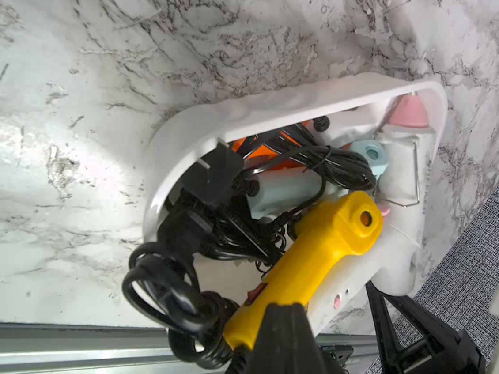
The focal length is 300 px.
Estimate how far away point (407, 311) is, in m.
0.26
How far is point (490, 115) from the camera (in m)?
0.46
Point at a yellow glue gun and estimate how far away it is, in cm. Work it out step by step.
Pixel: (314, 260)
Edges: (225, 340), (372, 198)
Size in the image = sqrt((372 - 225)^2 + (340 - 198)^2) = 204 px
Real size: about 11.3 cm
Depth = focal length * real size / size in the image = 300 * 11.3 / 204 = 16.6 cm
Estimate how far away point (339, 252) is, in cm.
17.6
